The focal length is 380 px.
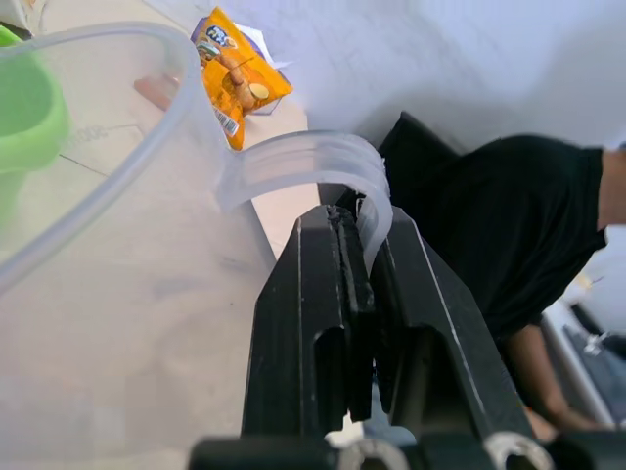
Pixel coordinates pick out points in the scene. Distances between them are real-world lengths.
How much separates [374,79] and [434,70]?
11.3 cm

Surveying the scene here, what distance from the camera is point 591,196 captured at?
2.174 feet

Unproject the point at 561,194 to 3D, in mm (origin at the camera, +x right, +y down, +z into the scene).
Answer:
(409, -62, 624)

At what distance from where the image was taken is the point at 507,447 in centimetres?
5.6

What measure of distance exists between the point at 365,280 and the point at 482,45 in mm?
753

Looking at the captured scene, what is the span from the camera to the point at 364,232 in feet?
0.237

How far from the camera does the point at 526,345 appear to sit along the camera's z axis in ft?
2.882

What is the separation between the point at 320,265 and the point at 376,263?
0.011 m

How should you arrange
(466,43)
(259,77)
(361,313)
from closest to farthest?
(361,313) < (259,77) < (466,43)

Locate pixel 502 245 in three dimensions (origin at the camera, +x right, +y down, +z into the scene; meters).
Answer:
(0.313, 0.022, 0.631)

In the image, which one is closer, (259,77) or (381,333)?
(381,333)

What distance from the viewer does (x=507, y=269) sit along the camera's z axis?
25.85 inches

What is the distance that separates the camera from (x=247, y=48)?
0.487m

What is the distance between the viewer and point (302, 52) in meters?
0.635

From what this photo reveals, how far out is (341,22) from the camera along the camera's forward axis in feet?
2.019

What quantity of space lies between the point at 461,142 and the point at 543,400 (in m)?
0.620

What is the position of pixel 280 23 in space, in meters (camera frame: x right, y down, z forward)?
(-0.051, -0.327, 0.597)

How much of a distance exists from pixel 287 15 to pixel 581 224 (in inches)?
24.38

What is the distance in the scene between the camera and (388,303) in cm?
6.2

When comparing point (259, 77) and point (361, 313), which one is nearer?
point (361, 313)

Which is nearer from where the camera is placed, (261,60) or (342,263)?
(342,263)

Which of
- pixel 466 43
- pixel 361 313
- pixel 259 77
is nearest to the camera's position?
pixel 361 313
